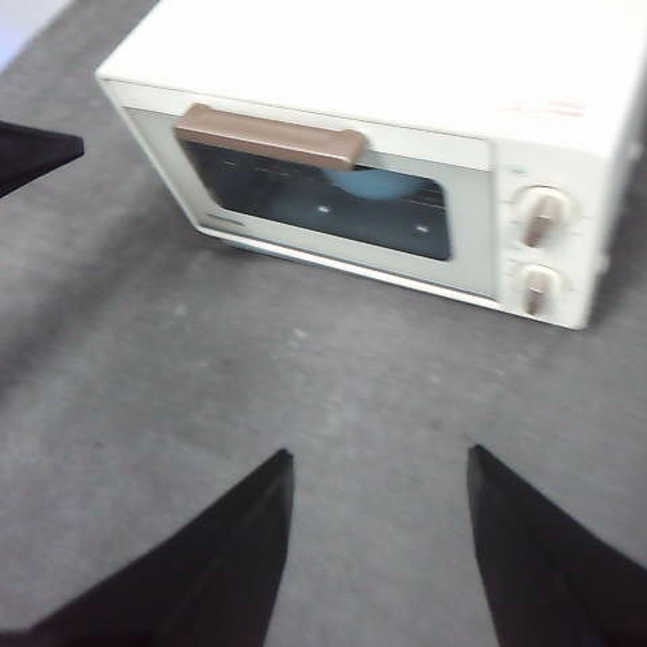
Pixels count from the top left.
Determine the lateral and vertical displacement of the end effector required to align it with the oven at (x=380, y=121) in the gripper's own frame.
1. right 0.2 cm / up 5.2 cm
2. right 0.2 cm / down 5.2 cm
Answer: 1
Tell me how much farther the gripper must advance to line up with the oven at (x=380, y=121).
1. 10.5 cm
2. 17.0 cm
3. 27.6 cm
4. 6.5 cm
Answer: 3
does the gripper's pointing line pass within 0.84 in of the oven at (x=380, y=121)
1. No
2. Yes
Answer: 1
